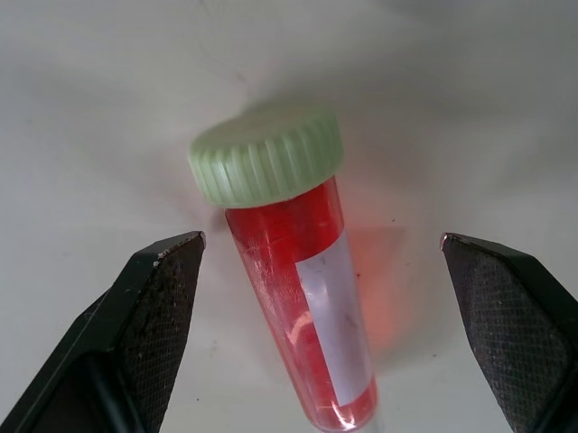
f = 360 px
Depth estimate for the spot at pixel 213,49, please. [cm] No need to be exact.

9 centimeters

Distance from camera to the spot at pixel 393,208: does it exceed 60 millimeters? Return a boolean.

True

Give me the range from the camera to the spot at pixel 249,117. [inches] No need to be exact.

4 inches

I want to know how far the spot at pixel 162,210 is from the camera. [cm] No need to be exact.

10 centimeters

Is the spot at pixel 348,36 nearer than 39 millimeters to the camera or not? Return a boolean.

False

